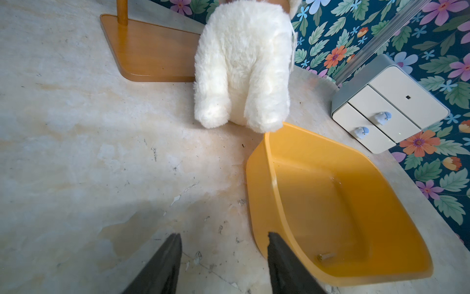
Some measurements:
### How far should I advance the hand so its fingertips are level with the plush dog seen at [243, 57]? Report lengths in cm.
Approximately 13.6 centimetres.

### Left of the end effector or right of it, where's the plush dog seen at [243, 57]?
Right.

